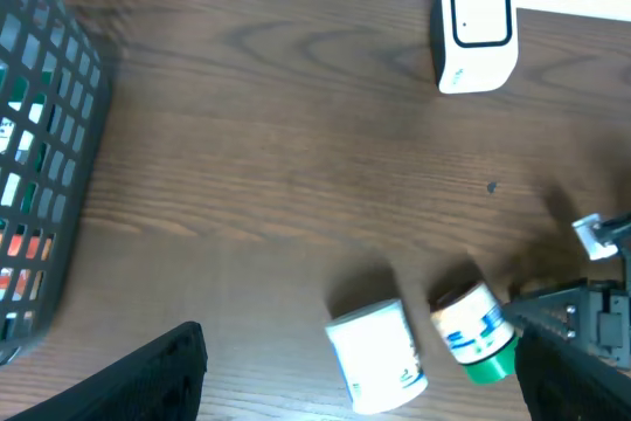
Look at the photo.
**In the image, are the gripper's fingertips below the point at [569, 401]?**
No.

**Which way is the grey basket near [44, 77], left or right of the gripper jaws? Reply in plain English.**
To center on the grey basket near [44, 77], the arm must translate left.

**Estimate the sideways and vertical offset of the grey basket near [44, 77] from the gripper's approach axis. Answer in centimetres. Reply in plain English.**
The alignment correction needed for the grey basket near [44, 77] in the gripper's frame is 28.0 centimetres left and 3.1 centimetres up.

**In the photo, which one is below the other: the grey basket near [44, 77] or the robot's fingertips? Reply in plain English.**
The robot's fingertips appear below the grey basket near [44, 77] in the photo.

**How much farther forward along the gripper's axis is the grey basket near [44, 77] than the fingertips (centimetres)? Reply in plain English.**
Only counting the approach direction, the grey basket near [44, 77] is forward of the fingertip plane by 28.2 centimetres.

